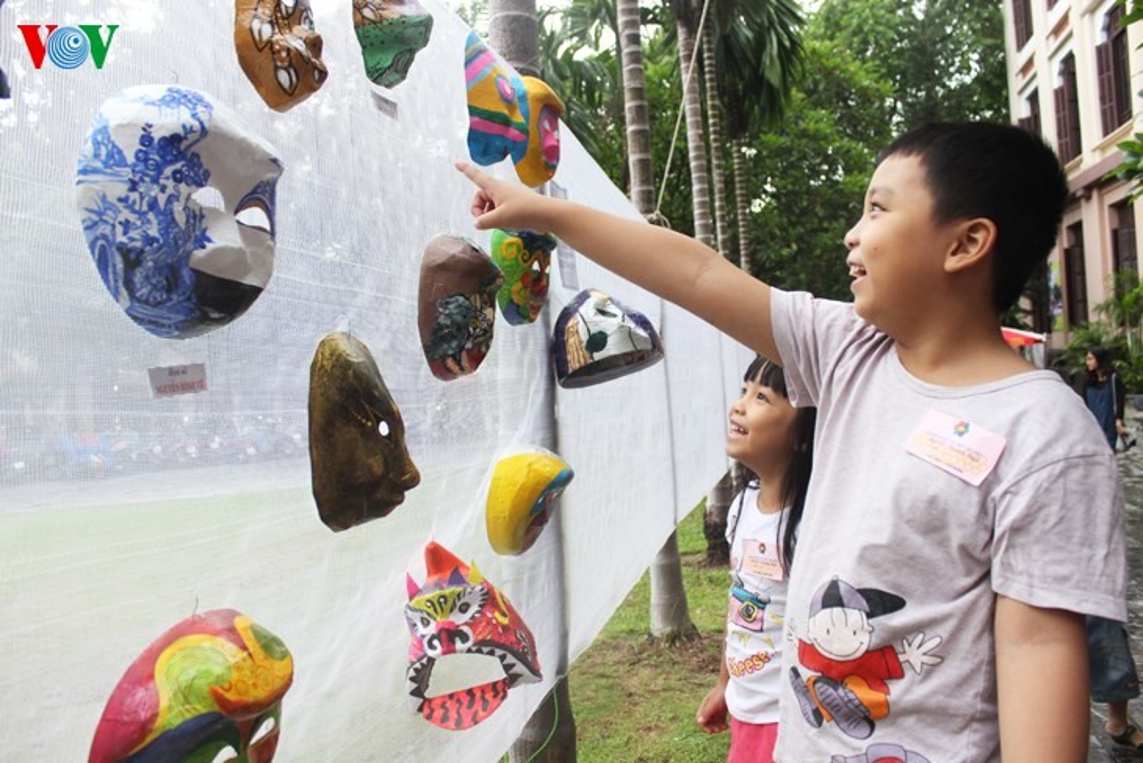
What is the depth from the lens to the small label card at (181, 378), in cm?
98.1
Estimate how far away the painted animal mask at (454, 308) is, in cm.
143.5
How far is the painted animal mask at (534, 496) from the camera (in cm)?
164.7
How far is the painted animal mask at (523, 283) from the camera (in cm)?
167.6
